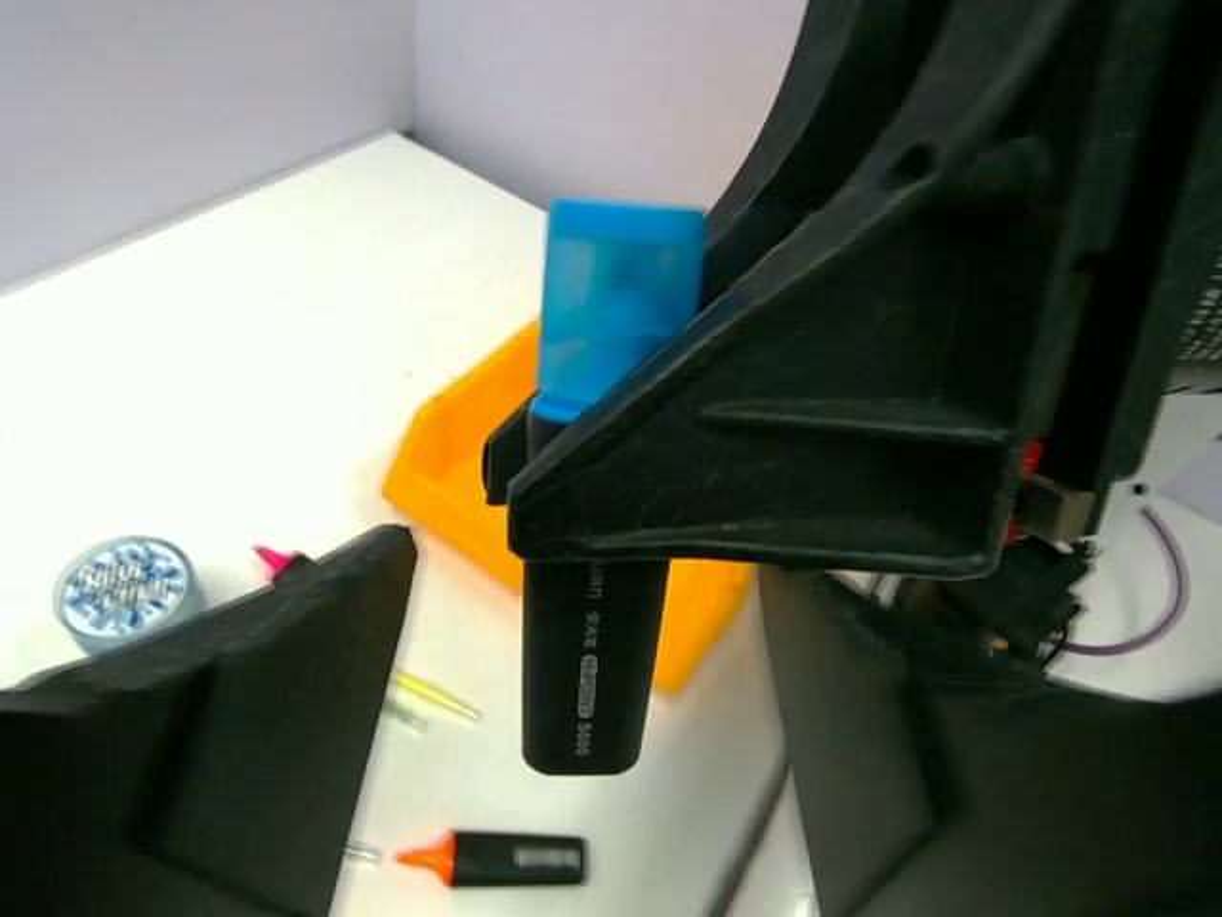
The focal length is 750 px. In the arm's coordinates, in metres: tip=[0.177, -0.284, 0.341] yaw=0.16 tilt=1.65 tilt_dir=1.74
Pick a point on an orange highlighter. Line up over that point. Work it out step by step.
Orange highlighter: at (468, 858)
Going straight down, the gripper lands at: (580, 549)
Error right in the image ~ -0.010 m
Error up in the image ~ 0.030 m (measured in the arm's xy plane; from this camera angle, the point appears below the landing spot)
Image right, in the arm's axes = (cos(yaw), sin(yaw)) = (cos(0.16), sin(0.16)) = (0.987, 0.159)
Image up, in the arm's axes = (-sin(yaw), cos(yaw)) = (-0.159, 0.987)
Move = error right * image right + error up * image up = -0.010 * (0.987, 0.159) + 0.030 * (-0.159, 0.987) = (-0.015, 0.028) m
Target = tip + move = (0.177, -0.284) + (-0.015, 0.028) = (0.162, -0.256) m
Distance to move = sqrt((-0.015)**2 + 0.028**2) = 0.032 m
Lined up before the move (within 0.02 m)? 0.032 >= 0.02, so no
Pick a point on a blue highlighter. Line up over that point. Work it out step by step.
Blue highlighter: at (625, 262)
Going straight down, the gripper lands at: (580, 549)
Error right in the image ~ -0.003 m
Error up in the image ~ 0.013 m
Image right, in the arm's axes = (cos(yaw), sin(yaw)) = (cos(0.16), sin(0.16)) = (0.987, 0.159)
Image up, in the arm's axes = (-sin(yaw), cos(yaw)) = (-0.159, 0.987)
Move = error right * image right + error up * image up = -0.003 * (0.987, 0.159) + 0.013 * (-0.159, 0.987) = (-0.005, 0.012) m
Target = tip + move = (0.177, -0.284) + (-0.005, 0.012) = (0.172, -0.272) m
Distance to move = sqrt((-0.005)**2 + 0.012**2) = 0.013 m
Lined up before the move (within 0.02 m)? 0.013 < 0.02, so yes
